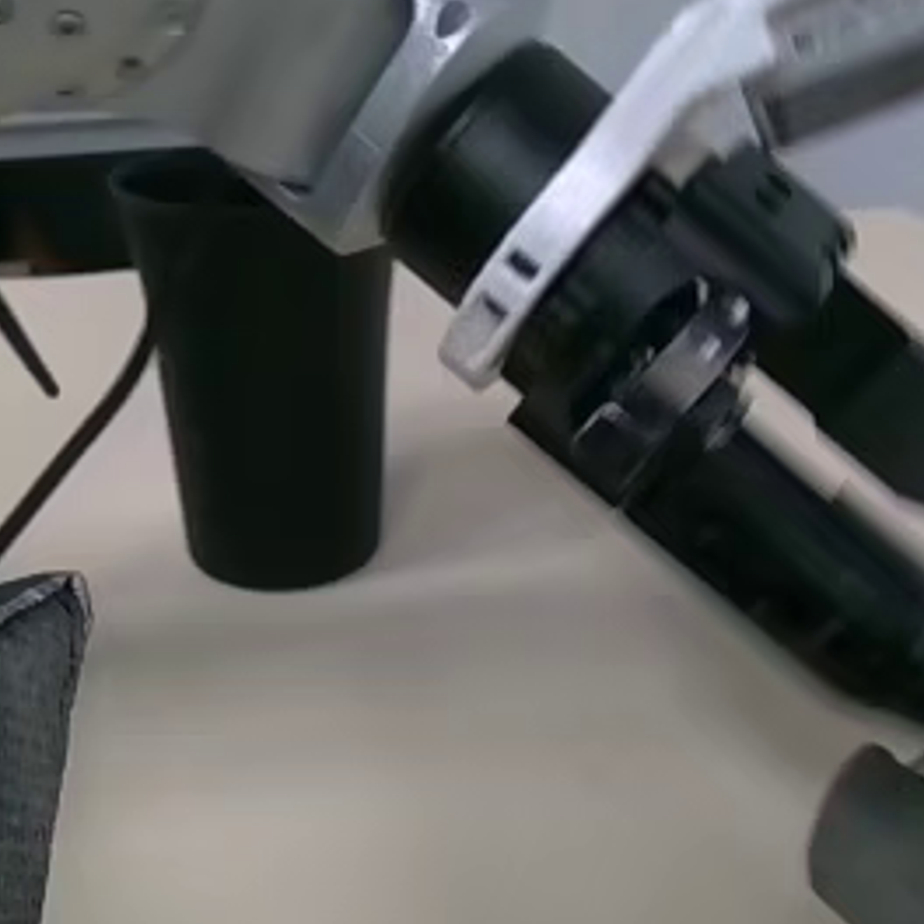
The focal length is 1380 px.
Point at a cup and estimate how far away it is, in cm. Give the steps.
Position in the image: (253, 365)
Endpoints: (164, 386), (386, 340)
Apparent size = √((386 − 164)² + (386 − 340)²) = 227 px
Actual size ≈ 6.1 cm
Distance from the camera = focal length × actual size ÷ apparent size = 1380 × 6.1 ÷ 227 = 37.1 cm
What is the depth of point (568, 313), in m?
0.227
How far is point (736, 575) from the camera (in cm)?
24.1
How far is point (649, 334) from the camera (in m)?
0.225
